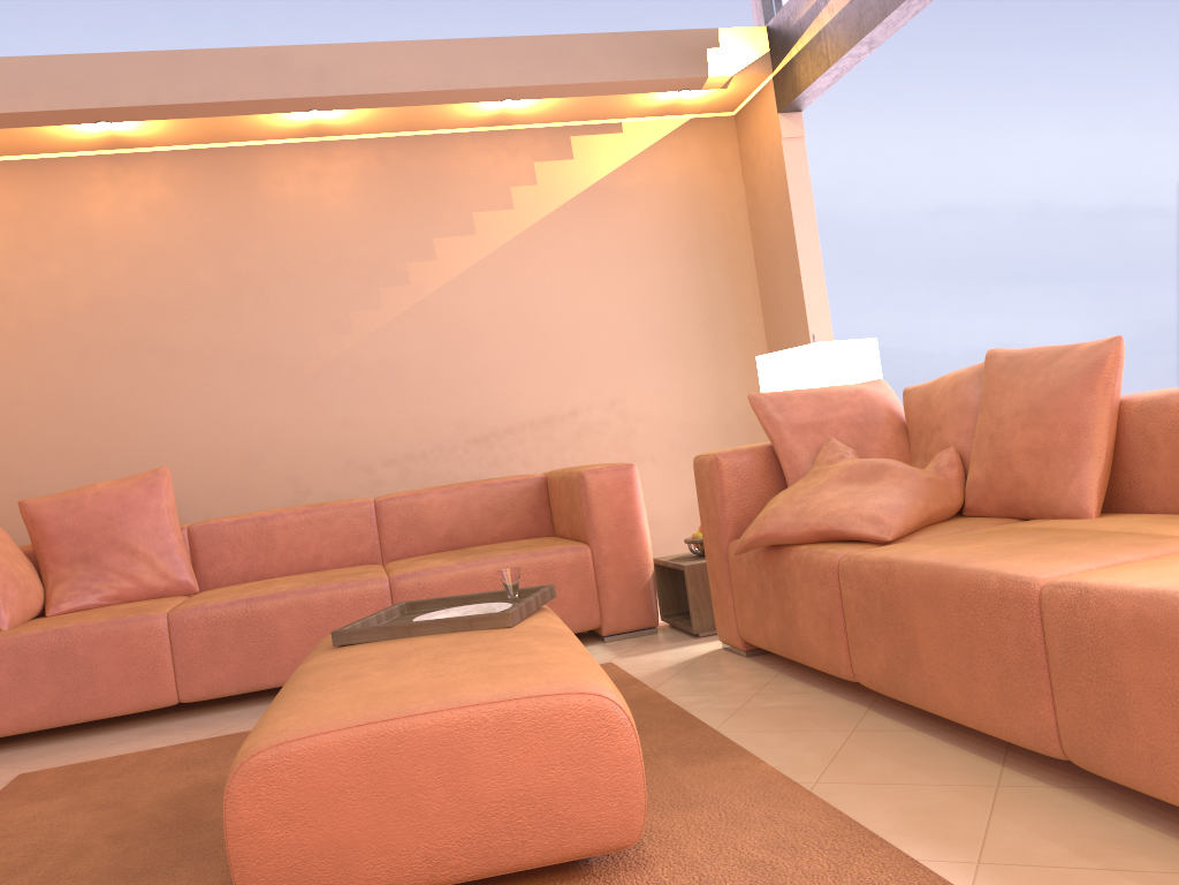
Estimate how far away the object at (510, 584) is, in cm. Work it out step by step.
Endpoints: (510, 567), (511, 601)
Physical size ≈ 8.9 cm
Apparent size = √((511 - 510)² + (601 - 567)²) = 34 px
Focal length ≈ 1020 px
Distance = focal length · physical size / apparent size = 1020 · 8.9 / 34 = 267.0 cm
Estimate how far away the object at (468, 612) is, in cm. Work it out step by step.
Endpoints: (417, 616), (512, 605)
Physical size ≈ 23.0 cm
Apparent size = √((512 - 417)² + (616 - 605)²) = 96 px
Distance = focal length · physical size / apparent size = 1020 · 23.0 / 96 = 244.4 cm
